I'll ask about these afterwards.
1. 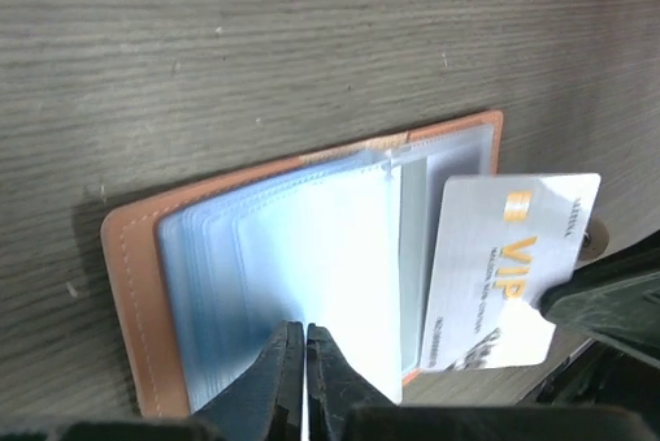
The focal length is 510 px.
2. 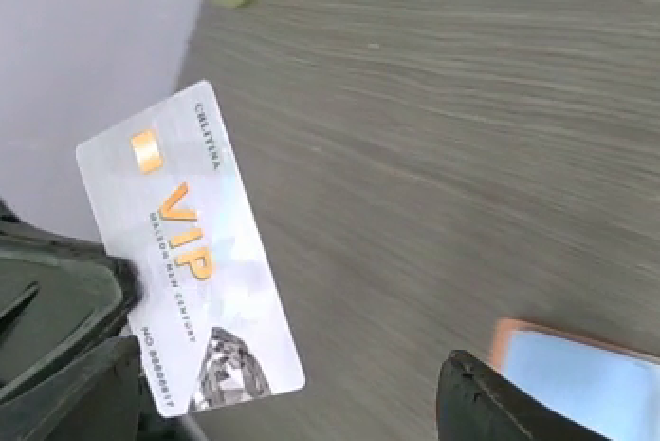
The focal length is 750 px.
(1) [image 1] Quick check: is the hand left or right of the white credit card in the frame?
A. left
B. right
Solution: A
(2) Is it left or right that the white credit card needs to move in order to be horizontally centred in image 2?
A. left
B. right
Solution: B
